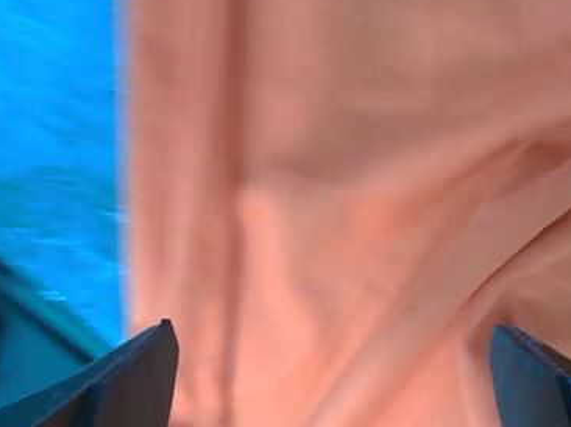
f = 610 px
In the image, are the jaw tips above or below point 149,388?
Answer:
Above.
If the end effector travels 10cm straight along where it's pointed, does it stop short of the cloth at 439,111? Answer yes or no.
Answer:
No.
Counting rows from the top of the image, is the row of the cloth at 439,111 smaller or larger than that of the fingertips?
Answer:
Smaller.
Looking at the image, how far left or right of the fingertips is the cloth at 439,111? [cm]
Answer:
right 3.5
